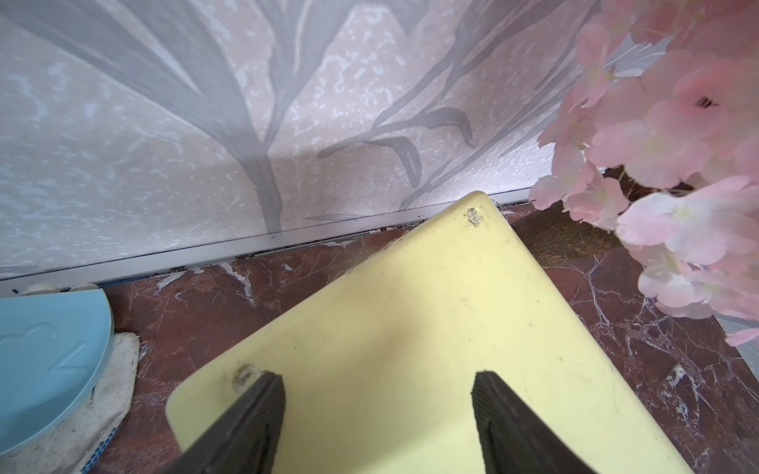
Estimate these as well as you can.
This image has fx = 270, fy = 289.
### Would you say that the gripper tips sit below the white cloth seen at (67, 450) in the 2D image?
no

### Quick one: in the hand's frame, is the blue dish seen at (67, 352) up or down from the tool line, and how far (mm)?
121 mm down

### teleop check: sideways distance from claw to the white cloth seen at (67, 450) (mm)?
274 mm left

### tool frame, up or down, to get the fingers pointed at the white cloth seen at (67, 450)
down

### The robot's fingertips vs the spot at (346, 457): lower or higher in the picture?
higher

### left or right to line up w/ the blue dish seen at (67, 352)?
left

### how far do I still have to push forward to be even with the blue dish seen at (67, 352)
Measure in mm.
about 118 mm

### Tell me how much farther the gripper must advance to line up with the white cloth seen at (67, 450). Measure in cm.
about 6.6 cm

